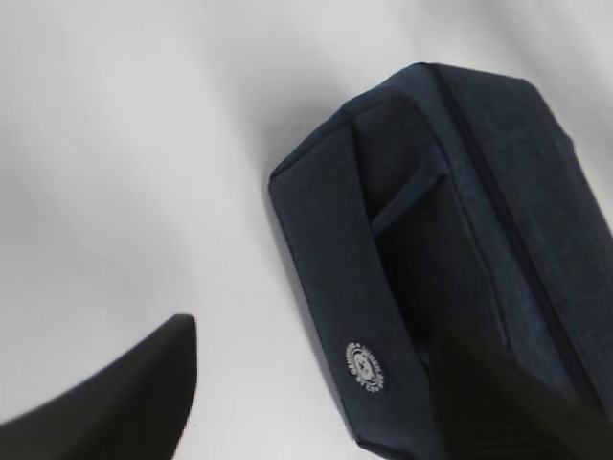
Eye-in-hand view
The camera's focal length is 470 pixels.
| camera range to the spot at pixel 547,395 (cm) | 8.5 |
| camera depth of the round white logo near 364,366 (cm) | 32.4 |
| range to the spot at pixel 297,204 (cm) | 35.9 |
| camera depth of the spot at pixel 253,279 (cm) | 39.2 |
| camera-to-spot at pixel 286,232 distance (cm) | 38.9 |
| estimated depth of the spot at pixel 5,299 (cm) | 34.3 |
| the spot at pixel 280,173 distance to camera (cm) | 37.9 |
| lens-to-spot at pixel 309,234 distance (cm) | 35.1 |
